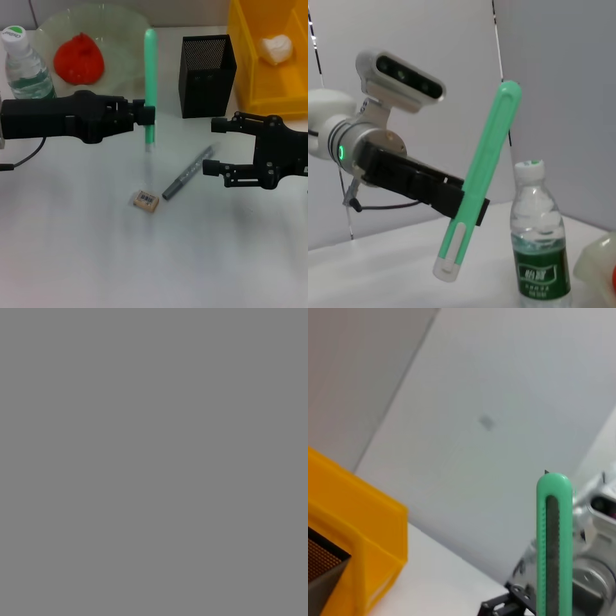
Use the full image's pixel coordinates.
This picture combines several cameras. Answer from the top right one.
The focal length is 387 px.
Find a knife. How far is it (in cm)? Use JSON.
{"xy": [479, 193], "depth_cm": 34.0}
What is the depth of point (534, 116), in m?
0.818
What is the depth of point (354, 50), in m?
0.810
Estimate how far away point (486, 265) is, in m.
0.615
